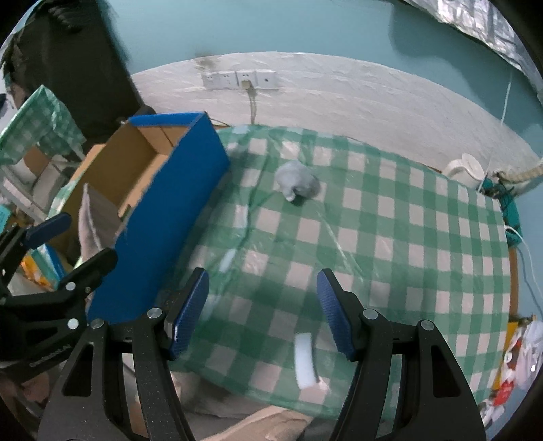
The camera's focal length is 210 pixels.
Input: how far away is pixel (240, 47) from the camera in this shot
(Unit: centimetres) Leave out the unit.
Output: 57.2
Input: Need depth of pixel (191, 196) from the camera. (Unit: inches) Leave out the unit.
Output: 10.9
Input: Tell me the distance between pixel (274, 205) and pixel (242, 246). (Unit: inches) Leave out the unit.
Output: 3.1
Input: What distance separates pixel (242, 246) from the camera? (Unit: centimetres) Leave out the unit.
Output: 28.2
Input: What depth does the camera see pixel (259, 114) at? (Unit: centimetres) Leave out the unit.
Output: 84.7
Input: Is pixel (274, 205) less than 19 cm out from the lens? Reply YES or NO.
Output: NO.
